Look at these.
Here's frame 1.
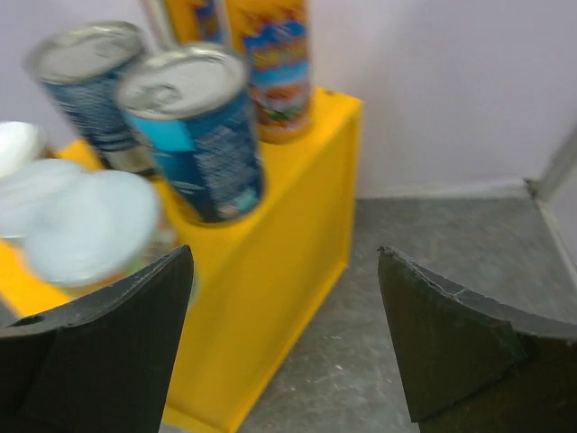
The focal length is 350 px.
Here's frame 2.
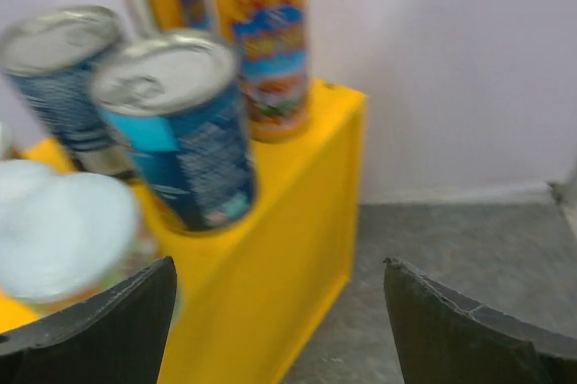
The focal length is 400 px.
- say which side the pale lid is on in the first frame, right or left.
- Left
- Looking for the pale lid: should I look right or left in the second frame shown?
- Left
